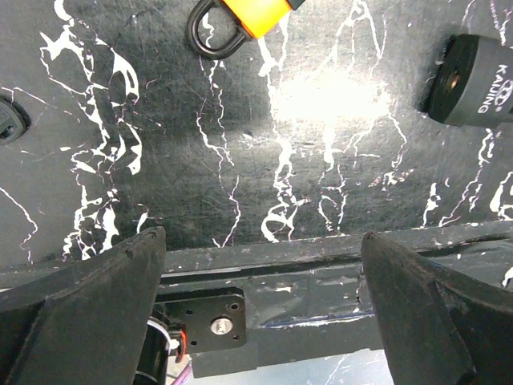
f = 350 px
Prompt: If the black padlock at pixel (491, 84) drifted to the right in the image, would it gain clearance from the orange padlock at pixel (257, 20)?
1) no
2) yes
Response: 2)

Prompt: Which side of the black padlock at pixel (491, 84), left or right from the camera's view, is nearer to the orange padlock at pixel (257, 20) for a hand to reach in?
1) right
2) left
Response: 2)

